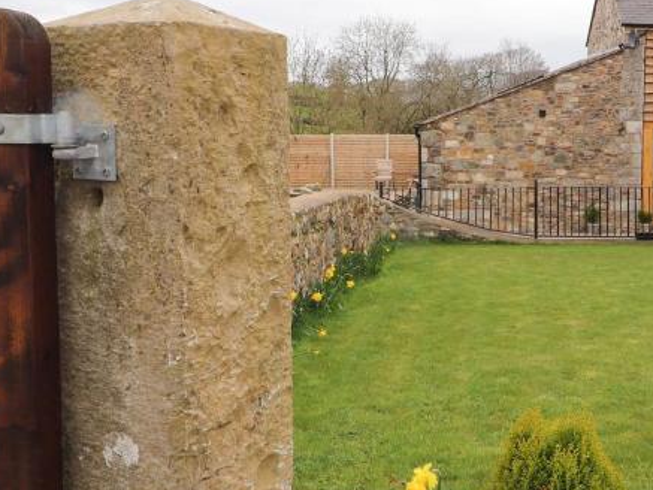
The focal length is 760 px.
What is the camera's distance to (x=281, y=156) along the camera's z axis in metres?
2.23

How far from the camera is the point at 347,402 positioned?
6.26 meters

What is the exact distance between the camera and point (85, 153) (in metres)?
2.00

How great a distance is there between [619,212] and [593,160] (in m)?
1.36

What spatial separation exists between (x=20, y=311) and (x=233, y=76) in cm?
77

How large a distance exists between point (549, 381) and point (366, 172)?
22.0 m

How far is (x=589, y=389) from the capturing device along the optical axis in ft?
20.5

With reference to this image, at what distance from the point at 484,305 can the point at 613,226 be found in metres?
8.56

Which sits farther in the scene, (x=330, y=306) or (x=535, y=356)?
(x=330, y=306)

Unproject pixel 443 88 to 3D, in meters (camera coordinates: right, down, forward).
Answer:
(5.39, -7.21, 34.32)

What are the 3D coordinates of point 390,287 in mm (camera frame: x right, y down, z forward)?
(937, 576, 10782)

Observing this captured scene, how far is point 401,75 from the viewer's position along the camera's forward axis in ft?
118

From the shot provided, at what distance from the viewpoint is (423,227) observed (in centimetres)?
1569

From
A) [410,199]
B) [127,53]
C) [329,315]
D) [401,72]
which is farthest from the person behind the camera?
[401,72]

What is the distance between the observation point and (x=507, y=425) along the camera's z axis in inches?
219

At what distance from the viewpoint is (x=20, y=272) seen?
2.02 metres

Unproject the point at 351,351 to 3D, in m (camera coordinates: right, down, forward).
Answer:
(0.29, 1.02, 7.65)

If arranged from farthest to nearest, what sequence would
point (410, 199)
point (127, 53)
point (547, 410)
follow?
point (410, 199) > point (547, 410) > point (127, 53)

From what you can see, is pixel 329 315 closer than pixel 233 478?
No

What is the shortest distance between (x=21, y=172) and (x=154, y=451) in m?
0.77

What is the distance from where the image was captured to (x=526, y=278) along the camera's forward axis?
36.7 ft

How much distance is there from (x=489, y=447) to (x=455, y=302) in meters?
4.51

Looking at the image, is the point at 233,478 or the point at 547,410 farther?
the point at 547,410
